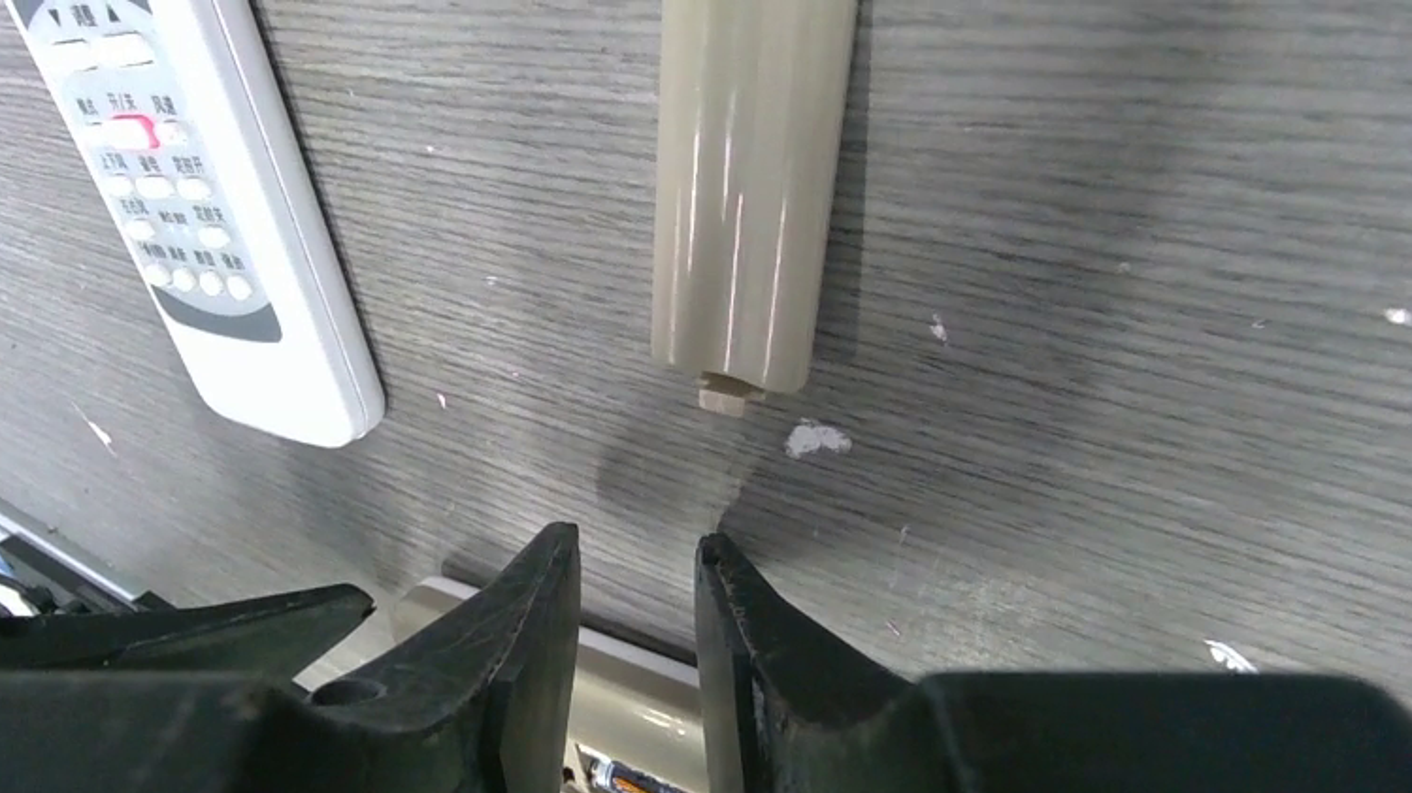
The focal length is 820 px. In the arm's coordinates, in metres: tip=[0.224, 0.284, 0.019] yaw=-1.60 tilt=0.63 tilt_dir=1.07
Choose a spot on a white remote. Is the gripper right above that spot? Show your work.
White remote: pixel (155, 64)
Where the gripper would land: (659, 521)
Gap right in the picture ~ -0.088 m
Gap up in the picture ~ 0.075 m
Picture right, in the arm's axes = (cos(yaw), sin(yaw)) = (cos(-1.60), sin(-1.60)) = (-0.029, -1.000)
Picture up, in the arm's axes = (-sin(yaw), cos(yaw)) = (1.000, -0.029)
Move = gap right * picture right + gap up * picture up = -0.088 * (-0.029, -1.000) + 0.075 * (1.000, -0.029) = (0.078, 0.086) m
Target = tip + move = (0.224, 0.284) + (0.078, 0.086) = (0.302, 0.370) m
Distance to move = sqrt(0.078**2 + 0.086**2) = 0.116 m
Lined up (within 0.02 m)? 0.116 >= 0.02, so no
